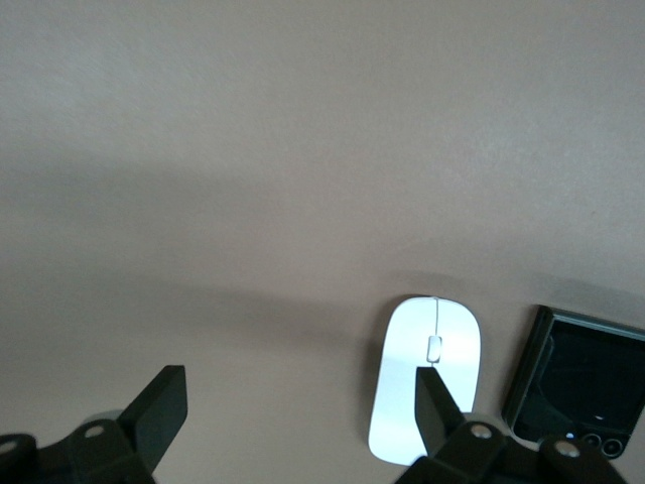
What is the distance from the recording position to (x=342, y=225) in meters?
0.23

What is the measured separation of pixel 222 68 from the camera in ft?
0.71

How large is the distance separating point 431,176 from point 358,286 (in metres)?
0.08

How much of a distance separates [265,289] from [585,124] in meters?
0.20

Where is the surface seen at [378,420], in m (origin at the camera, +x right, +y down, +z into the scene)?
(0.031, 0.102, 0.228)

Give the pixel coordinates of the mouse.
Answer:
(428, 364)

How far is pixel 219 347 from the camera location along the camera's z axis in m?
0.24

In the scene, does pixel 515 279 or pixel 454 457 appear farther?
pixel 515 279

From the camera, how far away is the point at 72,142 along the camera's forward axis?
8.96 inches

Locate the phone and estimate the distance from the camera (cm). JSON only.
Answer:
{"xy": [579, 378], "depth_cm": 22.9}

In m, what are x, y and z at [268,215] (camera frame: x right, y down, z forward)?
(-0.034, -0.018, 0.230)

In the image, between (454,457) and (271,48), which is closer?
(454,457)

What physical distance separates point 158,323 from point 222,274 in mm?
52

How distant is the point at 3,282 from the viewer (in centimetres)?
24.3

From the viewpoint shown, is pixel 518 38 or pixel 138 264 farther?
pixel 138 264

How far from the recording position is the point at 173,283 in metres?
0.24

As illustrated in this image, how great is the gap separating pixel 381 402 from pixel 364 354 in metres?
0.03

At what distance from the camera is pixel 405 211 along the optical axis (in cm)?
22.7

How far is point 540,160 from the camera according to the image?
0.22 meters
